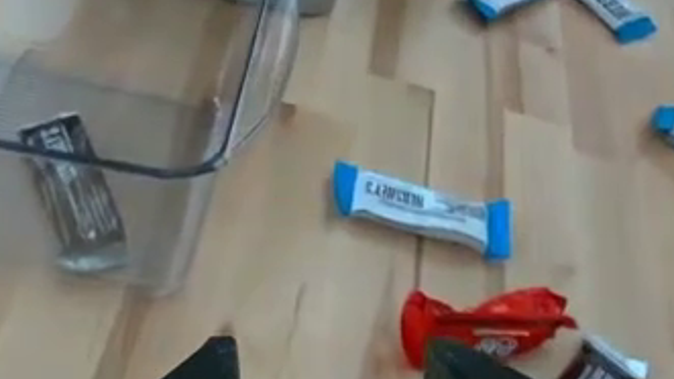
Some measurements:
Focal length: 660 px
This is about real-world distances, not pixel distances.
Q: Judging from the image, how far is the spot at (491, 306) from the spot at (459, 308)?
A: 1.7 centimetres.
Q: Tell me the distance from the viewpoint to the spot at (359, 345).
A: 29.1 centimetres.
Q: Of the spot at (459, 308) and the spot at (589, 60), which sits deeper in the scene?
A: The spot at (589, 60).
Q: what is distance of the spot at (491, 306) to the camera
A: 30.5 centimetres.
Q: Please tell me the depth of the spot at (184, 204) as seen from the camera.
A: 31.4 centimetres.
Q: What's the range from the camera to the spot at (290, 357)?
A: 27.9 centimetres.
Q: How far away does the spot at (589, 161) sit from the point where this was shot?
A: 40.5 centimetres.
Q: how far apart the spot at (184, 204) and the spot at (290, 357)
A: 9.1 centimetres.
